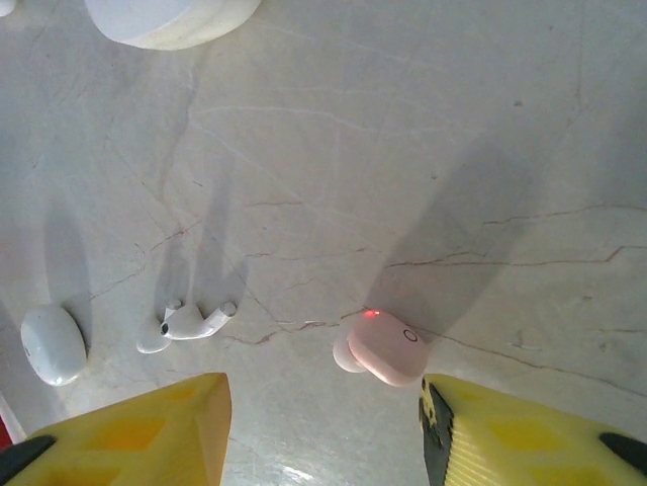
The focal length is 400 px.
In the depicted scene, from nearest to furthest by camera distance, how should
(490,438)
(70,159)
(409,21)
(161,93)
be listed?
(490,438), (409,21), (161,93), (70,159)

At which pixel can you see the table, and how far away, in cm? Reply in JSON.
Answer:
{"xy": [455, 152], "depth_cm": 9.1}

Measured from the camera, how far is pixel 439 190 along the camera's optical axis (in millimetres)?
96

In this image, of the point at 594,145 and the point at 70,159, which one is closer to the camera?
the point at 594,145

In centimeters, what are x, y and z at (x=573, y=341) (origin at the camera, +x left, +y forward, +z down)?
(-5.6, 8.6, 2.1)

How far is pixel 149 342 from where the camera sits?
0.569ft

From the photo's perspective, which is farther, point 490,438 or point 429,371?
point 429,371

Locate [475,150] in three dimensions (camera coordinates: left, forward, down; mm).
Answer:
(-35, 89, -21)

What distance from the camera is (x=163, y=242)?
0.17 metres

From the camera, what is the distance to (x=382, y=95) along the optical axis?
0.10 m

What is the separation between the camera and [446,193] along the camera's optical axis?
95 mm

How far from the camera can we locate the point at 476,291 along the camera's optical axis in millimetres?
96

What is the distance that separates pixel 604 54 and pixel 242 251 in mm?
111

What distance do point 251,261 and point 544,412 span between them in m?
0.10

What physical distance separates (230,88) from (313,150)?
1.44 inches

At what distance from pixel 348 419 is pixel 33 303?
0.827ft

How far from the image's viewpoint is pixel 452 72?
8.8 cm

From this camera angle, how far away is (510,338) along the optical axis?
0.09 metres
